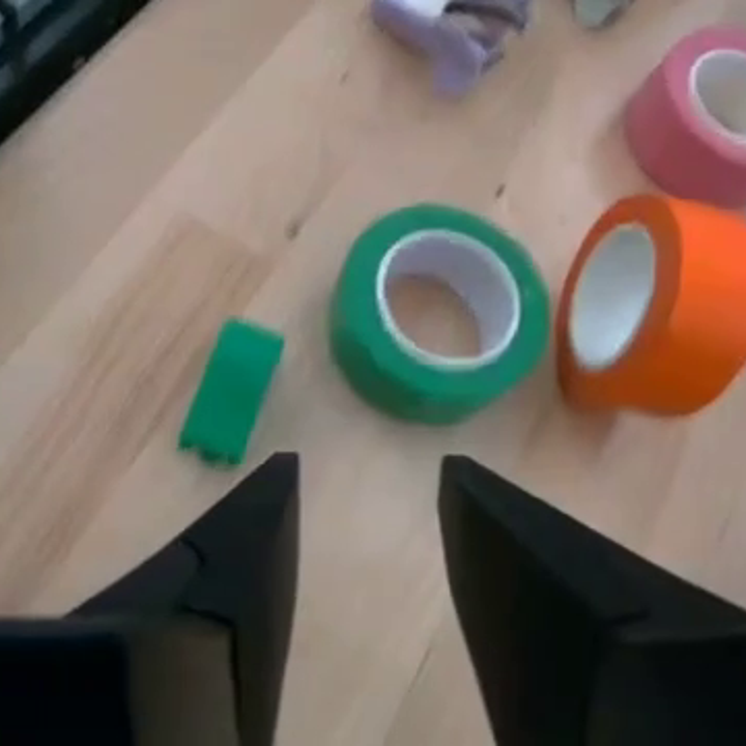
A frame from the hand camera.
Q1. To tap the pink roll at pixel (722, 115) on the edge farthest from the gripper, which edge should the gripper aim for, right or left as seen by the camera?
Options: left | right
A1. right

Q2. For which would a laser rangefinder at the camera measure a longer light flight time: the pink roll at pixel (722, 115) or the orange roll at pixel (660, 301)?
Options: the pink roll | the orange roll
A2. the pink roll

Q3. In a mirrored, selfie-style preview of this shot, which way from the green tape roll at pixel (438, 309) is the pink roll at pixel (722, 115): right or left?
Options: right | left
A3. left

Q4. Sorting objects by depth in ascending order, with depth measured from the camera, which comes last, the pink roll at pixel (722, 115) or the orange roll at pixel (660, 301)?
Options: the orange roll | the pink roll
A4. the pink roll

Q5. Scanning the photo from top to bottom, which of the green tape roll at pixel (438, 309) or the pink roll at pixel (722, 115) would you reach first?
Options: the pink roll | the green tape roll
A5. the pink roll

